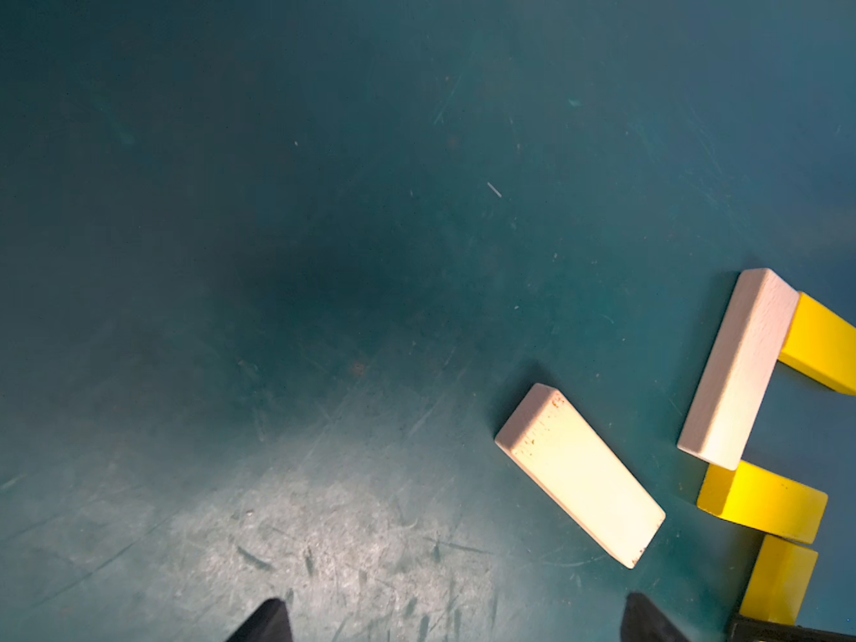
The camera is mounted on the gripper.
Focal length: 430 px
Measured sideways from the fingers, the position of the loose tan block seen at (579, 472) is 4.8 cm to the right.
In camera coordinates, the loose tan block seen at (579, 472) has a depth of 17.2 cm.
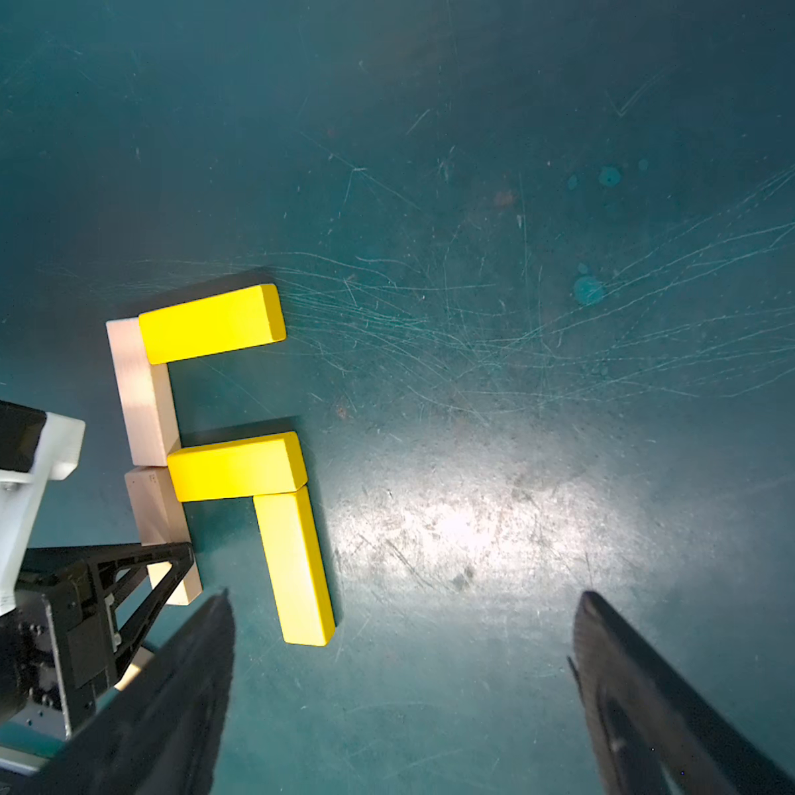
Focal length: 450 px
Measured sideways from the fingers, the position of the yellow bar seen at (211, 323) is 10.3 cm to the left.
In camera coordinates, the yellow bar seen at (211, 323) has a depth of 25.0 cm.
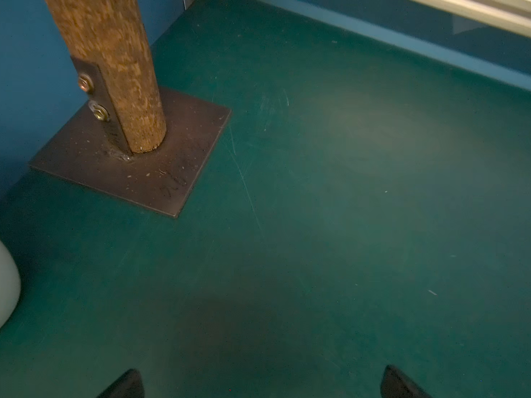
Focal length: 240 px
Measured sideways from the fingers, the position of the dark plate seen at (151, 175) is 10.1 cm to the left.
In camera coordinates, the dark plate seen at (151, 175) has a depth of 21.7 cm.
